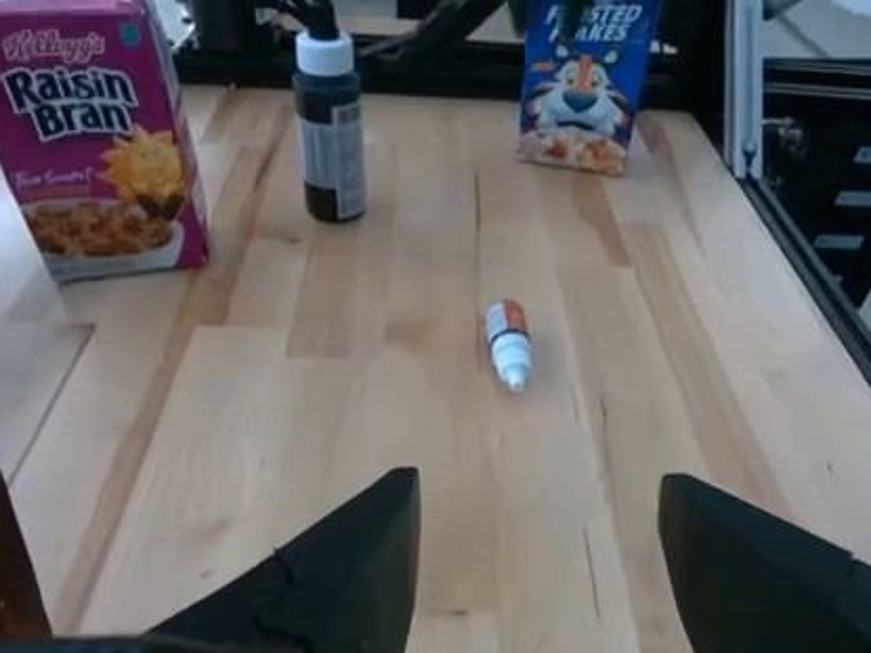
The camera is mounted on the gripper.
(1) Is this statement true or false: the dark bottle at <330, 127> is not to the left of the small white-capped bottle at <511, 343>?
Solution: false
(2) If the dark bottle at <330, 127> is tapped gently on its right side as the camera sees it, so it shifts a bit, are the small white-capped bottle at <511, 343> and the dark bottle at <330, 127> further apart or closer together afterwards?
Solution: further apart
